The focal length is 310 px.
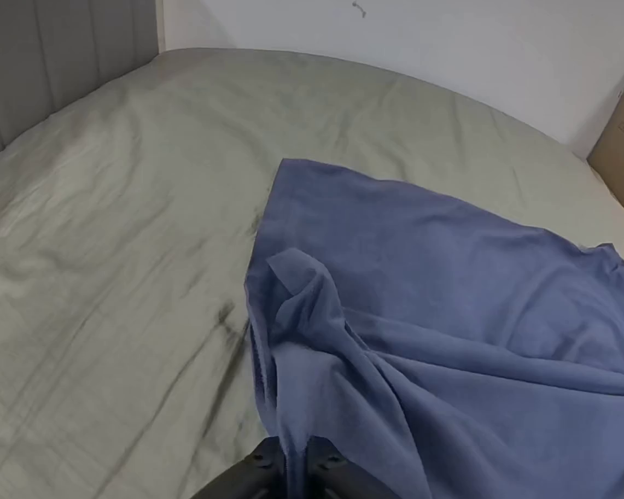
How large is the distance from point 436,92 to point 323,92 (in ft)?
1.27

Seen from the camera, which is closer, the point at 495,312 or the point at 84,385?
the point at 84,385

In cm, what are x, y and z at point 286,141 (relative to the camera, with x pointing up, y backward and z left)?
(13.2, -36.7, 2.9)

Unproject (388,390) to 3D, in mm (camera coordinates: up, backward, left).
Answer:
(-74, -151, -42)

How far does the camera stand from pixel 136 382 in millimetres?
151

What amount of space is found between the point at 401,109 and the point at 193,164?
1.339ft

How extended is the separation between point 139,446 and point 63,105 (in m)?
0.71

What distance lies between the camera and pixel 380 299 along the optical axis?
0.22 m

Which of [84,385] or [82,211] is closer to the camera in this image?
[84,385]

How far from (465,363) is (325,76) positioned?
0.65 m

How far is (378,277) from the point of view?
0.758 feet

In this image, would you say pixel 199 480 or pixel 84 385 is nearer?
pixel 199 480

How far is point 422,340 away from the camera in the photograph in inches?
7.41

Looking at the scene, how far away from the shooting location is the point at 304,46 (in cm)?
83.8

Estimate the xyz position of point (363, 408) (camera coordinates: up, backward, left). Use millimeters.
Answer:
(-80, -142, -27)

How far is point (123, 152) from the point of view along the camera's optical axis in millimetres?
325

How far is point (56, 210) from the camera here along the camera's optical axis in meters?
0.25

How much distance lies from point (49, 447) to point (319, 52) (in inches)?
41.03

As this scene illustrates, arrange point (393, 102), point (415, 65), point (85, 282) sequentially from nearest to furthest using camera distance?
point (85, 282), point (393, 102), point (415, 65)

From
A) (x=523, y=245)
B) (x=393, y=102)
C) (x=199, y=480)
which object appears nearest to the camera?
(x=199, y=480)

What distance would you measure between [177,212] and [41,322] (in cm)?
14.5

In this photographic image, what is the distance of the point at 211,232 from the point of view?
0.800 feet

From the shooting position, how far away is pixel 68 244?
0.22 meters
